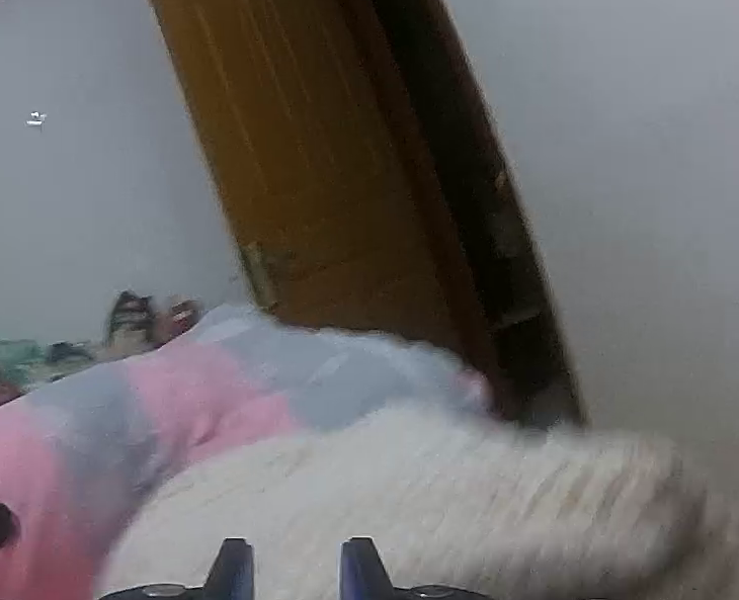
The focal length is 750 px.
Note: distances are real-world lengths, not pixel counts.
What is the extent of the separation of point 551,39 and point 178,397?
1.179m

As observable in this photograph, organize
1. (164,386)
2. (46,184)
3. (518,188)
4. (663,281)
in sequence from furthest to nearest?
(46,184)
(518,188)
(663,281)
(164,386)

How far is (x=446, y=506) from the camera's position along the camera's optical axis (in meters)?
0.229

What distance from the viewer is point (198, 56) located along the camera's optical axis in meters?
2.325

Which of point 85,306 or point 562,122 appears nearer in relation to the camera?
point 562,122

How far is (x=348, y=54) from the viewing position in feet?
8.893

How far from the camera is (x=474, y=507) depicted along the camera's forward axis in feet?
0.739

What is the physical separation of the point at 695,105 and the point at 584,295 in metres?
0.704

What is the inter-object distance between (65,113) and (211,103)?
0.630m

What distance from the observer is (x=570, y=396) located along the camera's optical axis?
81.96 inches

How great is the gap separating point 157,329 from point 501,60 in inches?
54.84

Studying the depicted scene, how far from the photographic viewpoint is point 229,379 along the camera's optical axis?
3.106ft

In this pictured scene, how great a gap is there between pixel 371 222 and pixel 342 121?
378 mm

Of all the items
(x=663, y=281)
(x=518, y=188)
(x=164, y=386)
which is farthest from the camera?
(x=518, y=188)

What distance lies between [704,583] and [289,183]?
2301mm

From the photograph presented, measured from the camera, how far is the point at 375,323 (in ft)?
8.311

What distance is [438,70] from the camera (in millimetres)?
2493

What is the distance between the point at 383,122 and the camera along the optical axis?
108.21 inches

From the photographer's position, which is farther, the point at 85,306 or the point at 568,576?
the point at 85,306

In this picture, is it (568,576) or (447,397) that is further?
(447,397)

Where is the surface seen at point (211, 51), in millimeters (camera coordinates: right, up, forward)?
(-504, 828, 2354)

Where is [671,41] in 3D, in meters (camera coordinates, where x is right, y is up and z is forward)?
(0.550, 0.473, 1.234)

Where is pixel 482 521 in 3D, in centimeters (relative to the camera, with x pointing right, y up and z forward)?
(3.5, -6.6, 21.8)
